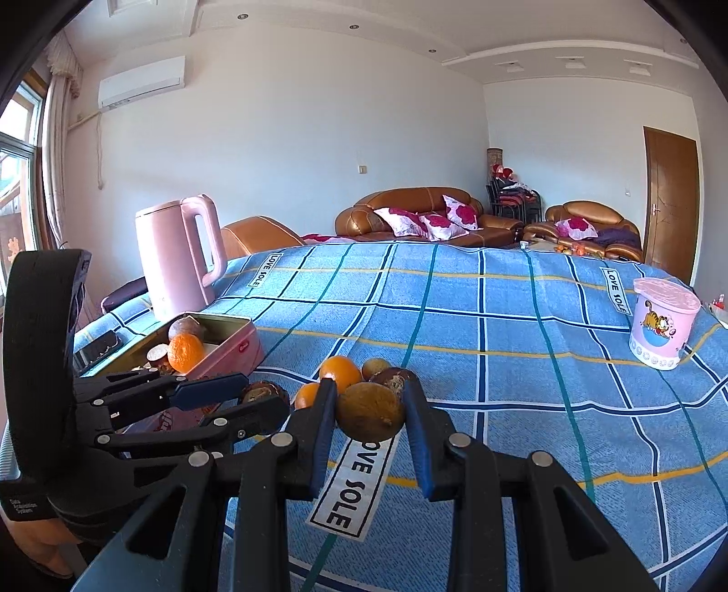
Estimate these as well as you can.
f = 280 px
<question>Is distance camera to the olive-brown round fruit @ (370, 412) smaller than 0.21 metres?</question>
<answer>yes</answer>
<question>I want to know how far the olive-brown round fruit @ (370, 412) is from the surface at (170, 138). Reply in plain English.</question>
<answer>The segment joining the olive-brown round fruit @ (370, 412) and the surface at (170, 138) has a length of 2.58 metres.</answer>
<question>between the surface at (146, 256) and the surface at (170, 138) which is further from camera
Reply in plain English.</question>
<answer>Comparing the surface at (146, 256) with the surface at (170, 138), the object at greater depth is the surface at (170, 138).</answer>
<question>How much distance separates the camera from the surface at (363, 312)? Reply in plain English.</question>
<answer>Looking through the camera, the surface at (363, 312) is about 0.37 metres away.</answer>
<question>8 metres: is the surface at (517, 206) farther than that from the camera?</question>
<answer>no</answer>
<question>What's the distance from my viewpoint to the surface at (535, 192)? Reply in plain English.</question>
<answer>The surface at (535, 192) lies at roughly 3.20 metres from the camera.</answer>
